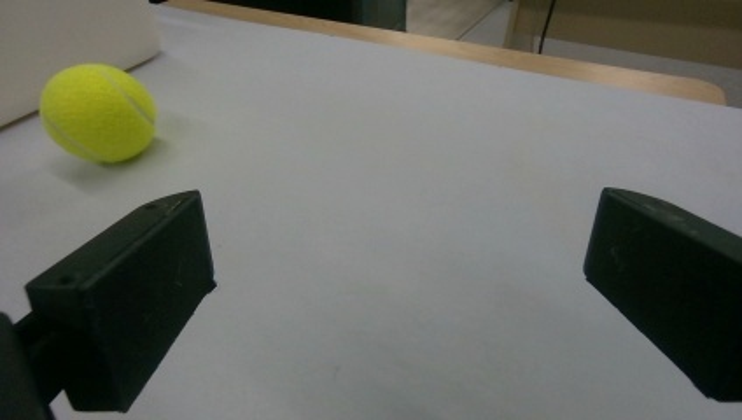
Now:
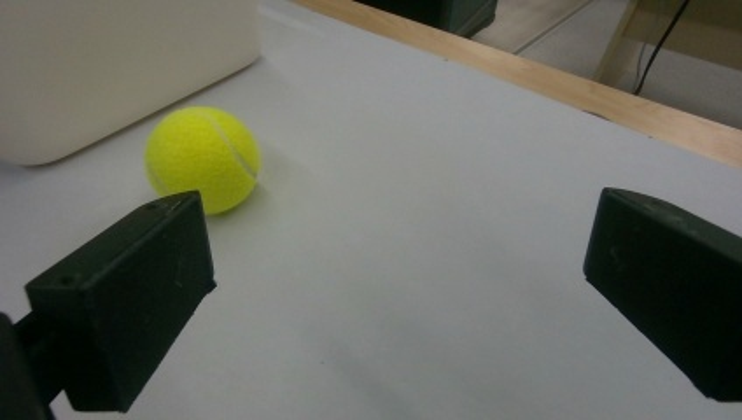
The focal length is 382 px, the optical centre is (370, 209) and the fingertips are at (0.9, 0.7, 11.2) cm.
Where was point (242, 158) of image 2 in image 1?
[135, 101]
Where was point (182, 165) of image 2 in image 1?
[75, 106]
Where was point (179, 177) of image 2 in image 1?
[73, 118]
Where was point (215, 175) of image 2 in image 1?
[108, 114]
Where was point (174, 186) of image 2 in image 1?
[70, 128]
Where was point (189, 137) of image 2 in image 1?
[79, 82]
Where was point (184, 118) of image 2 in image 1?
[74, 69]
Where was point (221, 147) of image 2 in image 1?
[111, 90]
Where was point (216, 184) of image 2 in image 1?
[111, 123]
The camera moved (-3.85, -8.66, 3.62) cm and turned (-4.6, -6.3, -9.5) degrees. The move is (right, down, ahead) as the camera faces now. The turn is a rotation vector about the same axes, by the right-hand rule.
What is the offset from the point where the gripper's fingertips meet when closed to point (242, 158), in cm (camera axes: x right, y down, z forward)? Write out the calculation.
Match in image 1: (135, 101)
Lens distortion: small
Without the rotation = (135, 101) rotated by (4.6, 6.3, 9.5) degrees = (206, 41)
Shift in y = 41 - 158 = -117 px
Pixels from centre = 41 - 209 = -168 px
Depth = (focal length × move down - pixels from centre × move ahead) / shift = (382 × (-8.66) - (-168) × 3.62) / (-117) = (-3308.12 - (-608.16)) / (-117) = -2699.96 / (-117) = 23.1 cm
Right of the camera = (x - centre x) × depth / focal length = (242 - 370) × 23.1 / 382 = -7.7 cm
Down from the camera = (y - centre y) × depth / focal length = (158 - 209) × 23.1 / 382 = -3.1 cm
Offset = (right, down, depth) - fingertips = (-7.7, -3.1, 23.1) - (0.9, 0.7, 11.2) = (-8.6, -3.8, 11.9) cm
Between the fingers? no
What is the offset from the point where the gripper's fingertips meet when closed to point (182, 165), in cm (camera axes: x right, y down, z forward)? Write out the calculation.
Match in image 1: (75, 106)
Lens distortion: small
Without the rotation = (75, 106) rotated by (4.6, 6.3, 9.5) degrees = (152, 39)
Shift in y = 39 - 165 = -126 px
Pixels from centre = 39 - 209 = -170 px
Depth = (focal length × move down - pixels from centre × move ahead) / shift = (382 × (-8.66) - (-170) × 3.62) / (-126) = (-3308.12 - (-615.4)) / (-126) = -2692.72 / (-126) = 21.4 cm
Right of the camera = (x - centre x) × depth / focal length = (182 - 370) × 21.4 / 382 = -10.5 cm
Down from the camera = (y - centre y) × depth / focal length = (165 - 209) × 21.4 / 382 = -2.5 cm
Offset = (right, down, depth) - fingertips = (-10.5, -2.5, 21.4) - (0.9, 0.7, 11.2) = (-11.4, -3.2, 10.2) cm
Between the fingers? no
